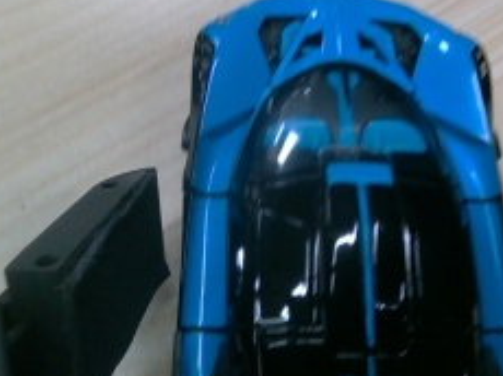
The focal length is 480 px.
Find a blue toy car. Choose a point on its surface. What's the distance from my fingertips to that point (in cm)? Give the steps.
Where the fingertips would meet: at (334, 195), depth ≈ 11.4 cm
Blue toy car: at (348, 322), depth ≈ 7.1 cm
Ahead = object depth − fingertip depth = 7.1 − 11.4 = -4.3 cm
Right of the fingertips ≈ -0.1 cm
Down from the fingertips ≈ 1.6 cm
Distance = √(ahead² + right² + down²) = √((-4.3)² + (-0.1)² + 1.6²) = 4.6 cm
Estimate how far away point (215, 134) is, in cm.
8.4
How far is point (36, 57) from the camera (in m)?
0.13
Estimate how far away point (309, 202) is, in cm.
7.7
